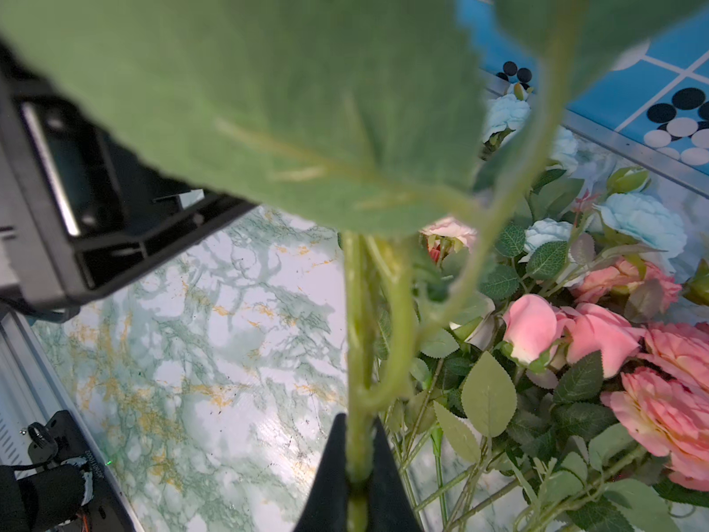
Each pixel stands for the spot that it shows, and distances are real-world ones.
How much distance lies between pixel 116,479 and pixel 115,322, point to point? Reply in plain English. Answer: That's roughly 19.4 cm.
From this vantage point, how far off is pixel 359,490? Reply in plain English. Answer: Depth: 6.6 cm.
What's the distance to pixel 116,479 from the camera position? Reply in plain English. Answer: 38.5 cm, roughly.
Pixel 664,41 — depth? Reply in plain English. Answer: 29.5 cm.
Please report the distance between the lens and pixel 692,329. Reply in plain English. Answer: 23.7 cm or so.
Give me the depth of pixel 611,83. Reply in plain English. Answer: It's about 35.3 cm away.
how far away is pixel 115,322 from the camera in this shot
Reply in plain English. Answer: I'd estimate 43.6 cm.
What's the depth of pixel 195,214 in this frame? Reply in plain English. Answer: Maybe 8.6 cm.
